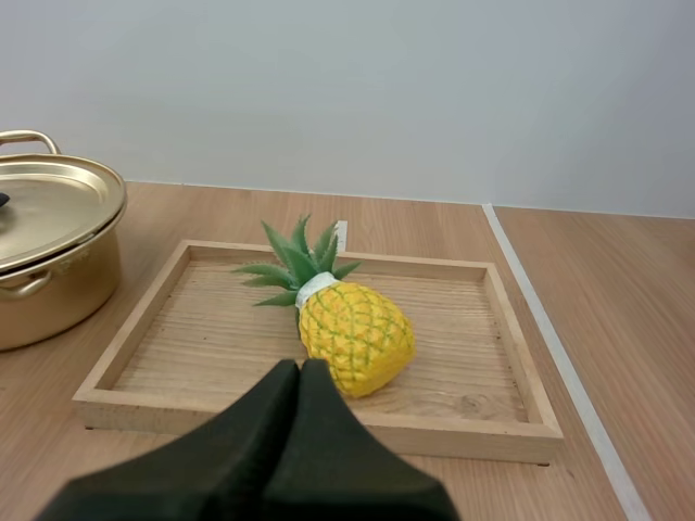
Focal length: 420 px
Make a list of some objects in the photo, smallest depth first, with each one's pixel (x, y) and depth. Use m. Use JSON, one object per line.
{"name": "yellow toy pineapple", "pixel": [365, 340], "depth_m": 0.220}
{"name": "gold metal pot", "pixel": [60, 256], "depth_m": 0.248}
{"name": "wooden tray", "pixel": [196, 341], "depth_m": 0.279}

